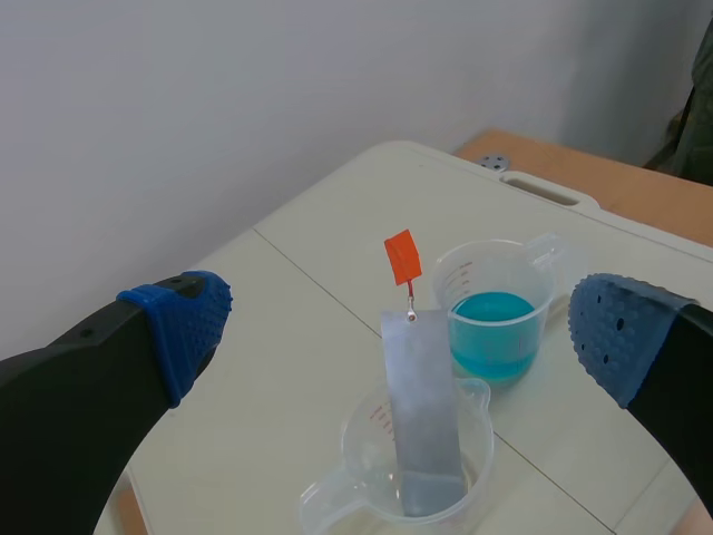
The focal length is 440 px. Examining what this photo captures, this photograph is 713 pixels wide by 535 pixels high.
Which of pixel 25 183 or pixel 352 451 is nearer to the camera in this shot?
pixel 352 451

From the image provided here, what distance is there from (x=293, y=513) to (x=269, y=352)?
0.163 metres

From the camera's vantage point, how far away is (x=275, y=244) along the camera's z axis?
57.8 centimetres

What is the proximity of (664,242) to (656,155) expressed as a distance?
66.48 inches

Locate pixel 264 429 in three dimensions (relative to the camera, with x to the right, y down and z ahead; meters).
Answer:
(-0.085, 0.136, 0.388)

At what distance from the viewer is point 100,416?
7.3cm

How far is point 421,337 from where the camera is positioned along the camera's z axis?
0.273 m

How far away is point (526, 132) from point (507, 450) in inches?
41.32

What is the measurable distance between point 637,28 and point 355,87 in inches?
41.49

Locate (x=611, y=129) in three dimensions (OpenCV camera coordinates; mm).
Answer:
(854, -499, 1477)

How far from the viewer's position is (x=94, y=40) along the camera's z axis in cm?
53.9

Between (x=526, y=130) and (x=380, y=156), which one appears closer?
(x=380, y=156)

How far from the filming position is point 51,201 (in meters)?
0.585

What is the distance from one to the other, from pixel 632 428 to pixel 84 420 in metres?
0.349

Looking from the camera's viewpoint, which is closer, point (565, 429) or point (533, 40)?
point (565, 429)

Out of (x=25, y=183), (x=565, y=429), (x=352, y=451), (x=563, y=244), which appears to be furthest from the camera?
(x=25, y=183)

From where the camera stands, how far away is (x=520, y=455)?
317mm

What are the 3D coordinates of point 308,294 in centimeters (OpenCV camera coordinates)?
(-5.9, 2.1, 49.5)

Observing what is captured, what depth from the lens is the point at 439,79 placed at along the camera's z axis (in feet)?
2.967

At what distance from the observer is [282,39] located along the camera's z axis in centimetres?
67.1

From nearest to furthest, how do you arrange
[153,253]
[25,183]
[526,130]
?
[25,183], [153,253], [526,130]

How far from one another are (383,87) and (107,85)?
1.543 feet

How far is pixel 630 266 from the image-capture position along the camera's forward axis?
410mm
